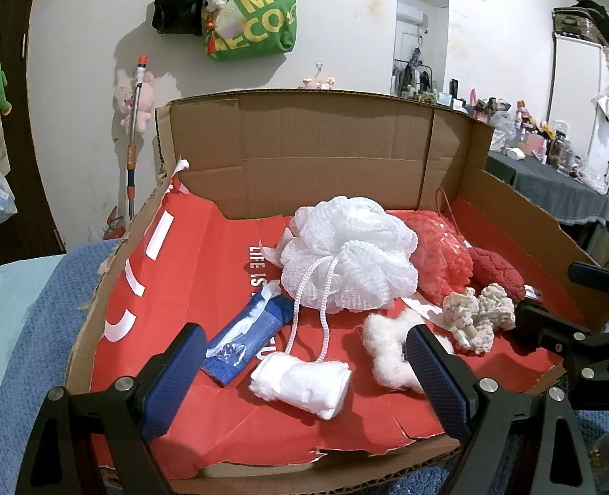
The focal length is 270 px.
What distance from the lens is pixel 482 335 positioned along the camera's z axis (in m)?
0.154

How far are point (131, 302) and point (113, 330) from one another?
0.029m

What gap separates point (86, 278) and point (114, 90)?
107.1cm

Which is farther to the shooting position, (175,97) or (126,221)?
(126,221)

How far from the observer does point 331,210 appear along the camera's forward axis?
176 millimetres

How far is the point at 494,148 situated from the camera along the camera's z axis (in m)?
0.782

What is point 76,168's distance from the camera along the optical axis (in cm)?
91.5

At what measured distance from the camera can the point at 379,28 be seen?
2.808ft

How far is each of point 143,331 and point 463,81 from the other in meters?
1.562

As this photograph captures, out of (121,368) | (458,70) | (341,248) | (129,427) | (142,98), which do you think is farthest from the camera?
(458,70)

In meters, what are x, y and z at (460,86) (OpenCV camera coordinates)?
(0.796, -0.824, 1.046)

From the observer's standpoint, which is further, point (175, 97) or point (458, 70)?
point (458, 70)

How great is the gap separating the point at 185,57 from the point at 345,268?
43.60 inches

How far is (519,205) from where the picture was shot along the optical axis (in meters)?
0.225

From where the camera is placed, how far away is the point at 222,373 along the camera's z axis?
0.134 meters

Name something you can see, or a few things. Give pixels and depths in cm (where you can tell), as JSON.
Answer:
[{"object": "coral mesh pouf", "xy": [440, 253]}, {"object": "fluffy white star scrunchie", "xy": [387, 350], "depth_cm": 13.9}, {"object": "red plush", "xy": [497, 271], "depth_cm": 19.2}, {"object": "cream crochet scrunchie", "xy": [479, 315], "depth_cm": 16.4}, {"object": "shallow cardboard box", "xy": [307, 147], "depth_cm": 26.6}, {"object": "white mesh pouf", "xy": [347, 253]}]

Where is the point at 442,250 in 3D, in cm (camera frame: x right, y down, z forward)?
(10.2, 0.2, 18.3)

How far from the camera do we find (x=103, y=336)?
98mm
